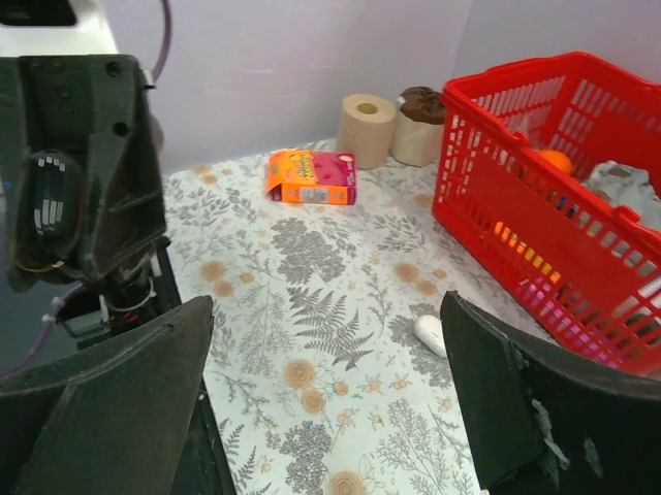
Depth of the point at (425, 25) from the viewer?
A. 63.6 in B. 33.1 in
B.
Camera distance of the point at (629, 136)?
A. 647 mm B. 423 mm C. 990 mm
A.
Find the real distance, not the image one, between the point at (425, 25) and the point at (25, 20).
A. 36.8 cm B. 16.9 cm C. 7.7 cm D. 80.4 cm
D.
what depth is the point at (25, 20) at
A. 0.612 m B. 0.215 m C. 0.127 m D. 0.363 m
B.
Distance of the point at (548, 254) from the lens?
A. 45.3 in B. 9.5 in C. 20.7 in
C.
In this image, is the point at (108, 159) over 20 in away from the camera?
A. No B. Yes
A.
